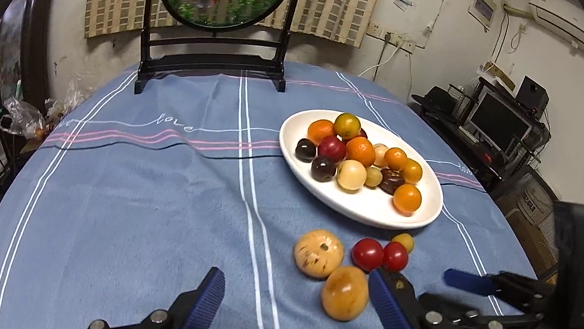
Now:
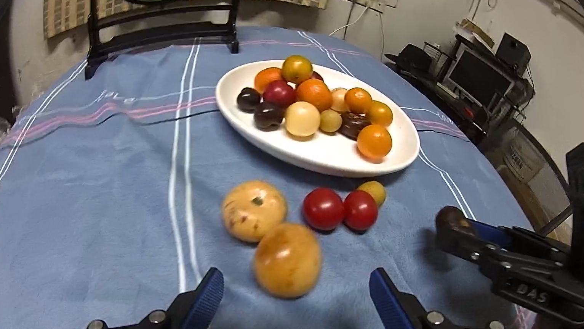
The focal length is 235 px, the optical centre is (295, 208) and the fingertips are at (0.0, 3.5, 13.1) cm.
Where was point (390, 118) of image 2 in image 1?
[420, 175]
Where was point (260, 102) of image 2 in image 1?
[316, 154]
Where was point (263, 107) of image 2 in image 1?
[320, 161]
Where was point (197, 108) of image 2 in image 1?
[258, 150]
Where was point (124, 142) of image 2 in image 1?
[195, 175]
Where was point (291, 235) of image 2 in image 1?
[353, 276]
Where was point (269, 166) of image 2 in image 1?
[324, 214]
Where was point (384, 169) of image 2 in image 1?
[414, 224]
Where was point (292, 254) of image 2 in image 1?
[353, 290]
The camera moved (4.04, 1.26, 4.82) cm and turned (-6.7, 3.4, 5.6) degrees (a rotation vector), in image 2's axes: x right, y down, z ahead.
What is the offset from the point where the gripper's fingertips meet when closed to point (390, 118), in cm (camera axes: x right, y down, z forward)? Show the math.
Match in image 1: (420, 175)
Lens distortion: too large to triangulate
Depth by eye: about 27.4 cm
Right of the camera: about 12.5 cm
Down from the camera: about -11.8 cm
From the fingertips = (right, down, depth) - fingertips = (12.5, -11.8, 27.4) - (0.0, 3.5, 13.1) = (12.5, -15.3, 14.3) cm
Between the fingers? no
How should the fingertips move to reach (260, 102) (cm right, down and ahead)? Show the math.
Match in image 1: (316, 154)
Lens distortion: too large to triangulate
Depth by eye: about 24.5 cm
Right of the camera: about -4.0 cm
Down from the camera: about -11.9 cm
From the fingertips = (right, down, depth) - fingertips = (-4.0, -11.9, 24.5) - (0.0, 3.5, 13.1) = (-4.0, -15.4, 11.4) cm
Between the fingers? no
